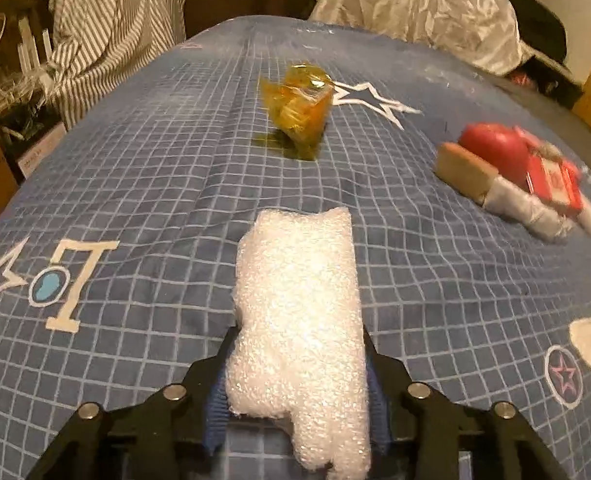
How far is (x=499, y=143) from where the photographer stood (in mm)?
217

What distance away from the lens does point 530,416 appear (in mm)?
98

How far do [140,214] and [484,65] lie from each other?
67.71 inches

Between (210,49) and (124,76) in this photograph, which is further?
(124,76)

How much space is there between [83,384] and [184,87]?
1.107ft

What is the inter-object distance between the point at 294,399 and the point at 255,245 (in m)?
0.065

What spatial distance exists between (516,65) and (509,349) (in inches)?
66.99

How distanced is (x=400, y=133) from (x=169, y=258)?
0.252 meters

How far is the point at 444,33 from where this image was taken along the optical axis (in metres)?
1.121

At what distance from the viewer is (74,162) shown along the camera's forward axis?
0.203 meters

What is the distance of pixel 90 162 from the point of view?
20.3 cm

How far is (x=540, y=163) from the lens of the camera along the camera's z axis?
9.76 inches

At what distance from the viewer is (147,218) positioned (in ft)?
0.539

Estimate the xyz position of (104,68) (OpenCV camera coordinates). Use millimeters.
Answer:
(-689, -644, 793)

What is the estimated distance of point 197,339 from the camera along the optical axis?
0.118 metres

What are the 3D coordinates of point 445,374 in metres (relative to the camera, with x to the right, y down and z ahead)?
(0.070, 0.061, 0.117)

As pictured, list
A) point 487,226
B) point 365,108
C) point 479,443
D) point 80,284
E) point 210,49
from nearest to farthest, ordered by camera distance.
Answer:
point 479,443, point 80,284, point 487,226, point 365,108, point 210,49

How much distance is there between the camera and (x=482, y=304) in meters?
0.147

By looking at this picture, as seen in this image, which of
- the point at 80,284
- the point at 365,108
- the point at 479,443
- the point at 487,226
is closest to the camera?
the point at 479,443

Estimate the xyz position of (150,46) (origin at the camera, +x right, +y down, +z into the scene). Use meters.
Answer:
(-0.671, -0.921, 1.063)

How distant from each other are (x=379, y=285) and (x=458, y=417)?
0.093 meters

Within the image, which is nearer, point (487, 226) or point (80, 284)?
point (80, 284)
